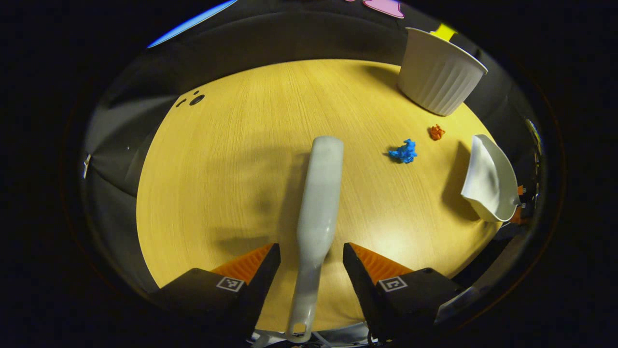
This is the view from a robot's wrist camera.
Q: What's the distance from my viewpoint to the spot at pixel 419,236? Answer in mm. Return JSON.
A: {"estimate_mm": 158}
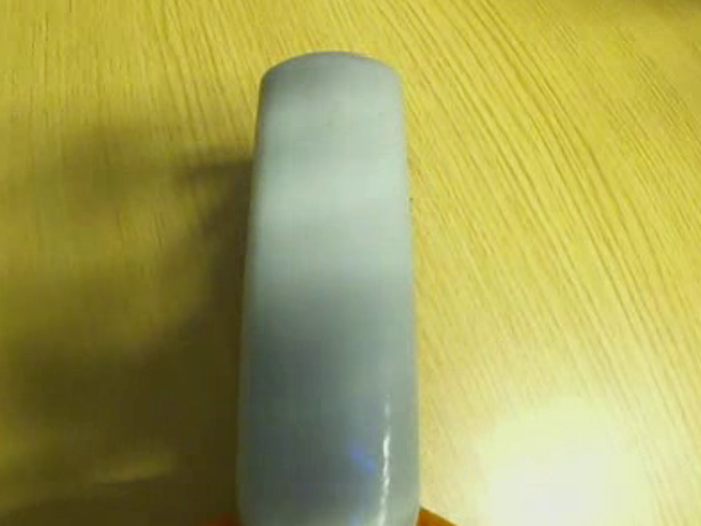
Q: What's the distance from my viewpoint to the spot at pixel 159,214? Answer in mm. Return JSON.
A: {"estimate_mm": 175}
